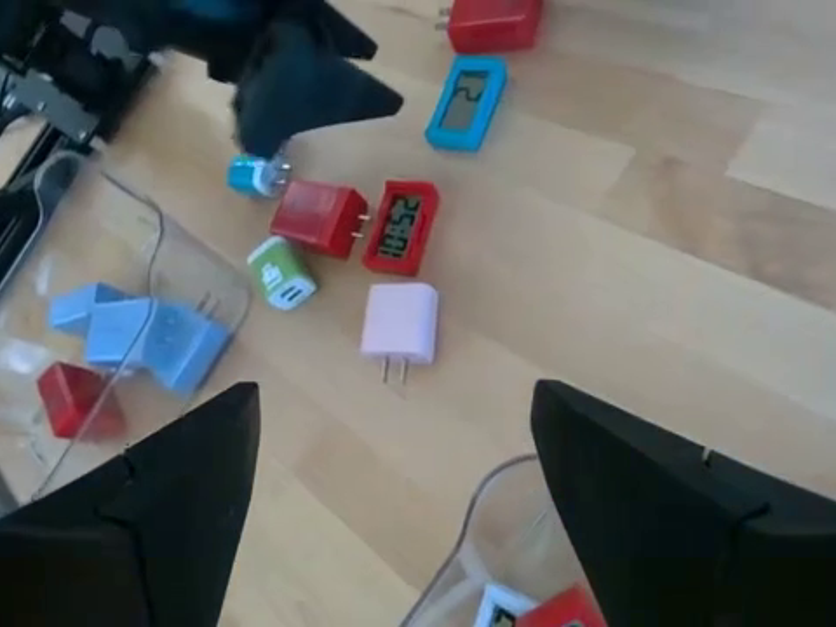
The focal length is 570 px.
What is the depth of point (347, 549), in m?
0.338
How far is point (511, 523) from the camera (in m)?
0.301
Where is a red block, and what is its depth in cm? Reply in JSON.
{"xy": [314, 220], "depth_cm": 39.3}
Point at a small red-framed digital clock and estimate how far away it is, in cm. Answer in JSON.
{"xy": [408, 208], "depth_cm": 37.9}
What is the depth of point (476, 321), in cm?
34.4
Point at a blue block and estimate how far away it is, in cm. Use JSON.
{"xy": [70, 307], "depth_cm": 45.0}
